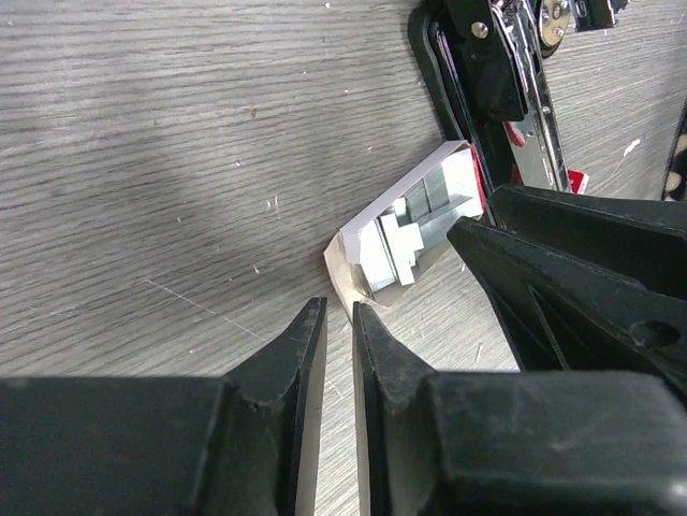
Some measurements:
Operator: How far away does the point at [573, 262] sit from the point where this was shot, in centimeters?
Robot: The depth is 12.6 centimeters.
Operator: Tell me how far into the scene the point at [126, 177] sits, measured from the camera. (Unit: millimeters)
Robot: About 106 millimeters.
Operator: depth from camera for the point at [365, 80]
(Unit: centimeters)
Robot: 14.6 centimeters or so.
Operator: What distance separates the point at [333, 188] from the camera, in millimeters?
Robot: 151 millimeters from the camera.
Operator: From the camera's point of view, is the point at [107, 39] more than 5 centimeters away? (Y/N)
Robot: Y.
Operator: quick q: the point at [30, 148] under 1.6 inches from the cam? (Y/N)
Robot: N.
